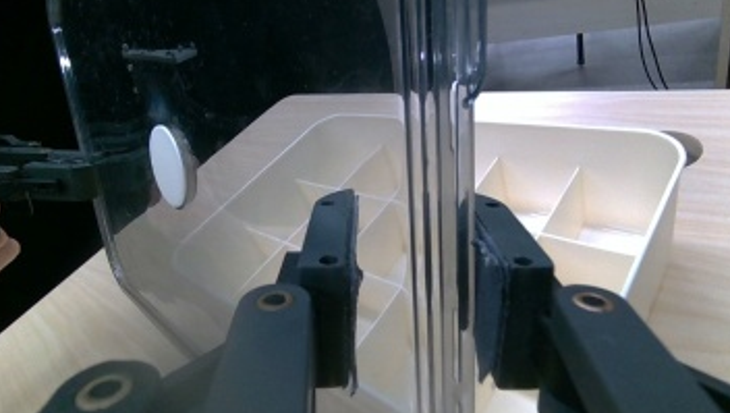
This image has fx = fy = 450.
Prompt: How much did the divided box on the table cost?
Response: The photo can't show what the box cost, so I can't tell.

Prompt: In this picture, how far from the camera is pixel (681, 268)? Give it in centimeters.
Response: roughly 26.1 cm

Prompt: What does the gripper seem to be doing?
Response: It seems to be gripping or closing on the edge of a clear plastic piece, perhaps a lid, over a compartment box.

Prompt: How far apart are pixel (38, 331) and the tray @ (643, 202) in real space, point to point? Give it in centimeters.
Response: roughly 57.8 cm

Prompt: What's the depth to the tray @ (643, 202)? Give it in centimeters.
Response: roughly 27.2 cm

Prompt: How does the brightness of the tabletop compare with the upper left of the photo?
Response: The tabletop is brightly lit, while the upper left is very dark.

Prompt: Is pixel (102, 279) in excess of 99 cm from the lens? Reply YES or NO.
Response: NO

